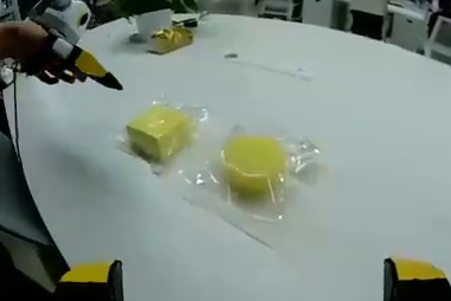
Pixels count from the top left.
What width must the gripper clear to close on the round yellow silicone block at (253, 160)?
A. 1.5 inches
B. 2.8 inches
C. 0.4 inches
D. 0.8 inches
B
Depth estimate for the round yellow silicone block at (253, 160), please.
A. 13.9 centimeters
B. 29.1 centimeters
B
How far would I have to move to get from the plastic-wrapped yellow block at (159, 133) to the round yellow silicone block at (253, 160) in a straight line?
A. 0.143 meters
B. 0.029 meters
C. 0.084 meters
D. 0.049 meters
A
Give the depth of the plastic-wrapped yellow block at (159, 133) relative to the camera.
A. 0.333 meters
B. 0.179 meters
A
